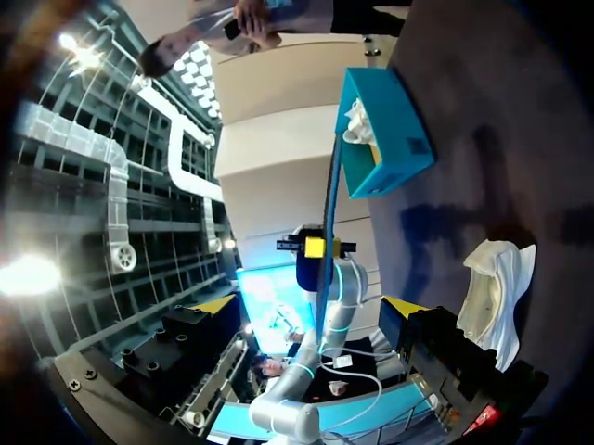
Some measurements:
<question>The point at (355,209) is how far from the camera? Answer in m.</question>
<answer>1.959</answer>
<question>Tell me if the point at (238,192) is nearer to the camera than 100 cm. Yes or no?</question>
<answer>No</answer>
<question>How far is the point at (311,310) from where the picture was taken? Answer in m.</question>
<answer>1.753</answer>
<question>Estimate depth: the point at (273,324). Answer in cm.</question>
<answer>179.1</answer>
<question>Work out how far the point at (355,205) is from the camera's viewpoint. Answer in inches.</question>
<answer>76.4</answer>
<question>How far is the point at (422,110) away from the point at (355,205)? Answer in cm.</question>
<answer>161.1</answer>
